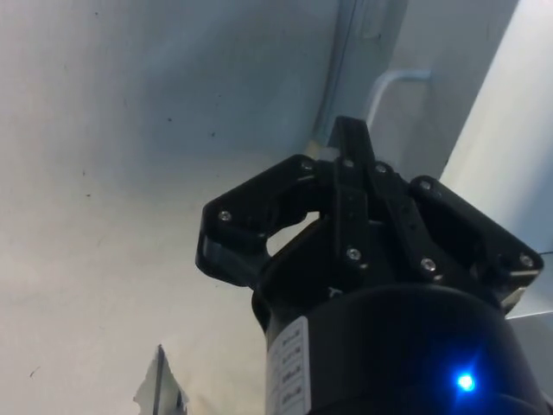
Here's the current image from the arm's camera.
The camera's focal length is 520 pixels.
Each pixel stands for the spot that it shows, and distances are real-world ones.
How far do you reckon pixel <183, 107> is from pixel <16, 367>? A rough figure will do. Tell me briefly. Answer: Somewhere around 0.32m.
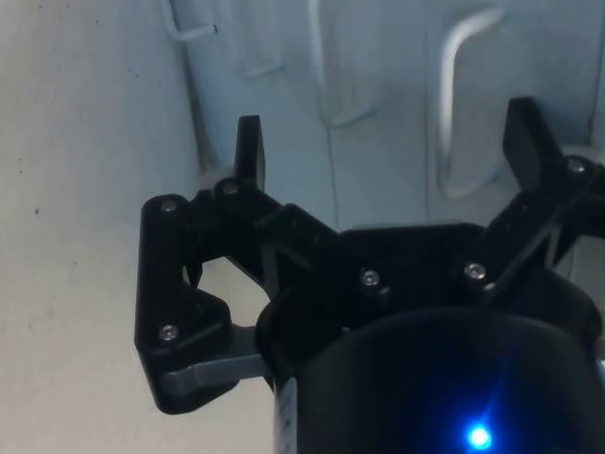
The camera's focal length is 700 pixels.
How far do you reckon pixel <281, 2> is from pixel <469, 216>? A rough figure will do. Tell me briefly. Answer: Somewhere around 0.14m.
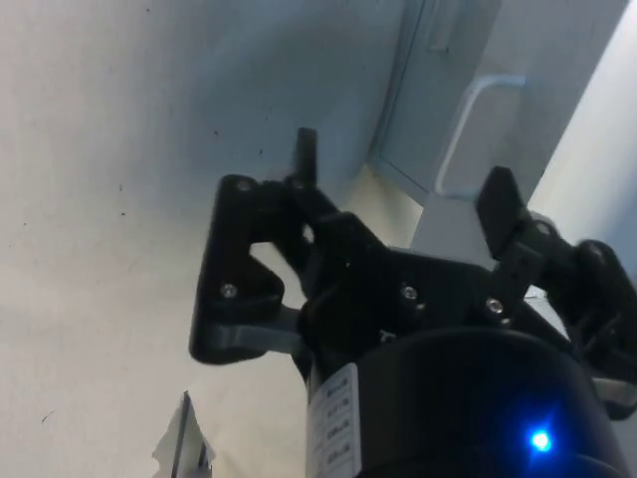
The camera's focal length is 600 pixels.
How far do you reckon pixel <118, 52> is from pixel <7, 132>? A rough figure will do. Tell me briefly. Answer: Somewhere around 0.09m.
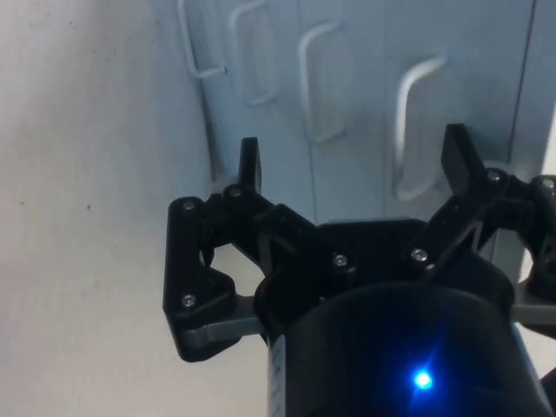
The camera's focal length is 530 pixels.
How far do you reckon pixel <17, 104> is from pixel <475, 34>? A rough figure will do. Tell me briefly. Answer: Somewhere around 0.35m.
